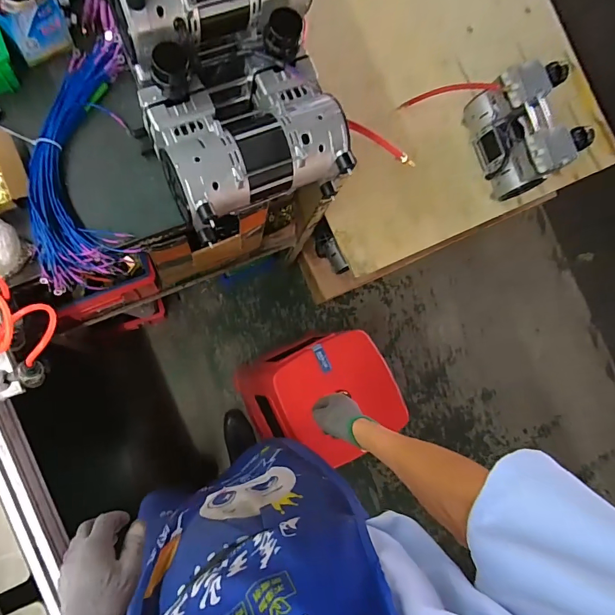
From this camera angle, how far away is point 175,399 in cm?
137.2

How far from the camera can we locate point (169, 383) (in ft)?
4.52

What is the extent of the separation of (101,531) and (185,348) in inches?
40.65

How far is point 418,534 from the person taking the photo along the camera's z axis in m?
0.40

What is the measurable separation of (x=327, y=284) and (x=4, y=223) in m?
1.01

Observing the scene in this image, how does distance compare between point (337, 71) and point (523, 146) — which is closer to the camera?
point (523, 146)

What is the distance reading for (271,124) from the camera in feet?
2.20

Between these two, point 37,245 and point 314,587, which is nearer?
point 314,587

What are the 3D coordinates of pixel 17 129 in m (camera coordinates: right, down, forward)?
(-0.536, -0.322, 0.719)

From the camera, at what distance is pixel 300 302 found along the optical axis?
1.54m

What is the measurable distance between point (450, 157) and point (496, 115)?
14.1 cm

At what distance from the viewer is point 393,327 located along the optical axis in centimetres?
161.0

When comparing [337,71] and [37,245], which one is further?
[337,71]

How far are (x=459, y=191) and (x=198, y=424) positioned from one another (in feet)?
3.73

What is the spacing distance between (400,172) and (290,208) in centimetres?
34.1

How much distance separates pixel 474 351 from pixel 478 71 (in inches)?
37.18

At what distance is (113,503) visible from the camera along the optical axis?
48.85 inches

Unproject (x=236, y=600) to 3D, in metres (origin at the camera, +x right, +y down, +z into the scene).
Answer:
(-0.058, 0.238, 0.292)

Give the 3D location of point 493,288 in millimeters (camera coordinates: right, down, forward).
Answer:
(713, -54, 1707)

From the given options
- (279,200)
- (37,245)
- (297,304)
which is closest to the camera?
(37,245)

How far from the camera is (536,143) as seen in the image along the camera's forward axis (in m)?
1.19

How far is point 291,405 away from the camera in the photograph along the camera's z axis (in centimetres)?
96.7

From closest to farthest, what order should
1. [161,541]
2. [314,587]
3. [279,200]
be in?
1. [314,587]
2. [161,541]
3. [279,200]
